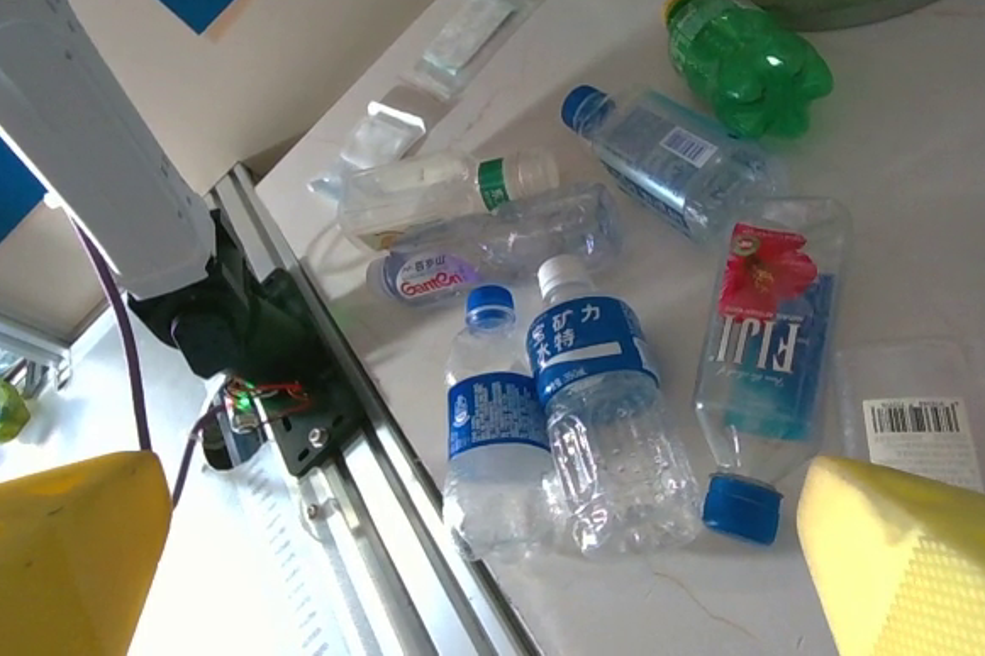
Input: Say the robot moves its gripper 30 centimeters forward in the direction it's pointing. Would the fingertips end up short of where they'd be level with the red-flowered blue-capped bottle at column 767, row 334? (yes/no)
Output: No.
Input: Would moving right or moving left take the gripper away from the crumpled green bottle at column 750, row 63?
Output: Left.
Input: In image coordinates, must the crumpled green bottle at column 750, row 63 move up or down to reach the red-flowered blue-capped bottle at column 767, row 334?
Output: Down.
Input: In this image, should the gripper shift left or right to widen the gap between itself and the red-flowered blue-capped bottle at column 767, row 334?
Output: Left.
